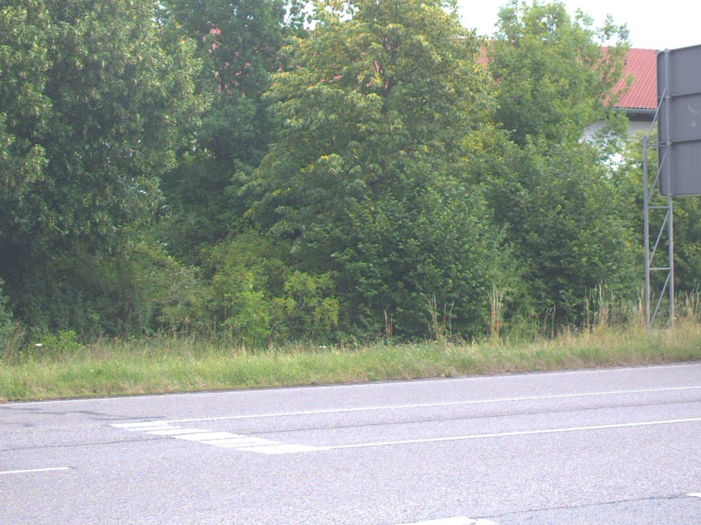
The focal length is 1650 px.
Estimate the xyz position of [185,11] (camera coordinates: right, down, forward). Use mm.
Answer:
(-3583, -5429, 35736)

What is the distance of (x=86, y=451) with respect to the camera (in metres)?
12.8

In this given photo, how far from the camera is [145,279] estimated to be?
104ft

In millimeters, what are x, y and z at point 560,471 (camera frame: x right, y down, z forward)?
(1382, 1365, 10847)

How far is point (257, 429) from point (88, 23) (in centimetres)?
1450

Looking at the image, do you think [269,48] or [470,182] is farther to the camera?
[269,48]

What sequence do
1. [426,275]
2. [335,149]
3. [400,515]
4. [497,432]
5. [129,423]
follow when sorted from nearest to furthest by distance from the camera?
[400,515]
[497,432]
[129,423]
[426,275]
[335,149]

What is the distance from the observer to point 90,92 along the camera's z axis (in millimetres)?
28717

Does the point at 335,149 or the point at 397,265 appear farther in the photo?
the point at 335,149

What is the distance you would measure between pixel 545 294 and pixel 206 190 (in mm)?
9110

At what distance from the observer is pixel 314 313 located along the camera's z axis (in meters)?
29.3

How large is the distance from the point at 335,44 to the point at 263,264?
4820mm

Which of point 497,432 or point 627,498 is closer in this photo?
point 627,498

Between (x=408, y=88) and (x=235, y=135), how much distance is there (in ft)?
25.2

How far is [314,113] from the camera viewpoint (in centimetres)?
3114

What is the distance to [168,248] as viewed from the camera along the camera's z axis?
105 feet

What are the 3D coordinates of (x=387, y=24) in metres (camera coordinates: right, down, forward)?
(0.72, -4.52, 31.44)

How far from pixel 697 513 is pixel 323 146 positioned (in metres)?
23.1

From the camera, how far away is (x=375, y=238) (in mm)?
29798

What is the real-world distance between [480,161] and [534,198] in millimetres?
1294

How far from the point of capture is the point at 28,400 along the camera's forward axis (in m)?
11.6

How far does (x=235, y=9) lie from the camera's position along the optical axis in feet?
119

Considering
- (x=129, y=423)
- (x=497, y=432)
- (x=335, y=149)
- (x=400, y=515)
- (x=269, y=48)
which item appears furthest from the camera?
(x=269, y=48)
